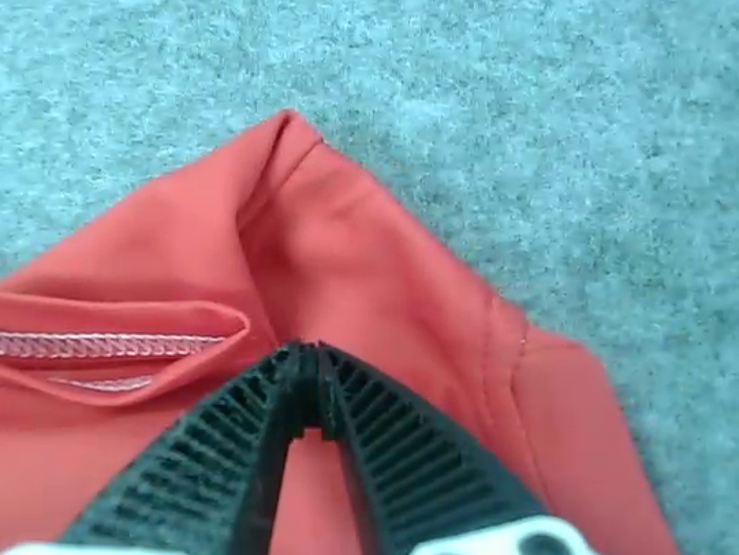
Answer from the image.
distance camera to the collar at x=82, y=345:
14.0 cm
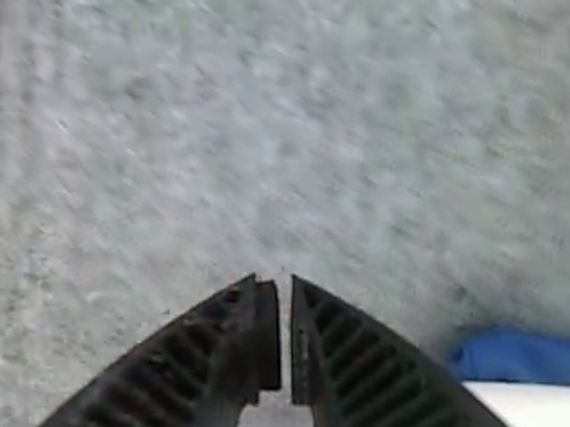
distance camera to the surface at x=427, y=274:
20.9 cm
